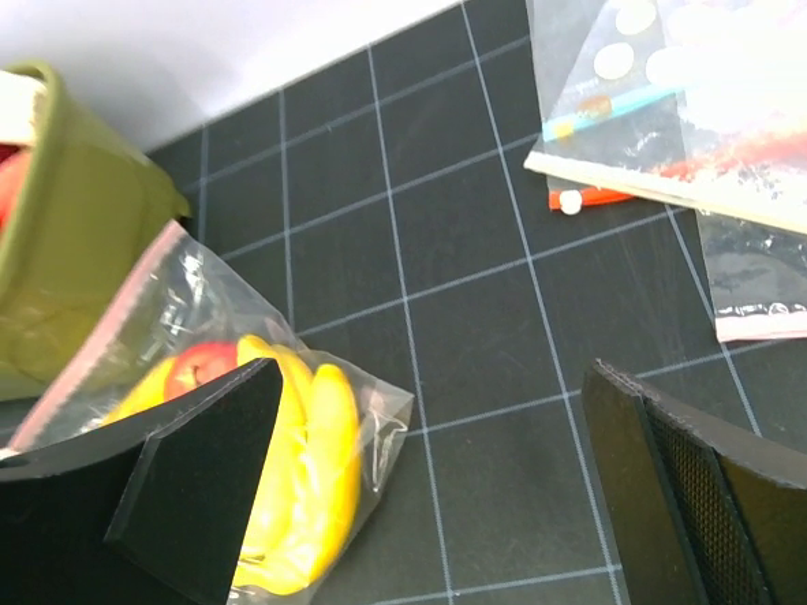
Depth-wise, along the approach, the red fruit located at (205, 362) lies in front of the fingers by 14.2cm.
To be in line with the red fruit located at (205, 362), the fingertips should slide 17.1cm left.
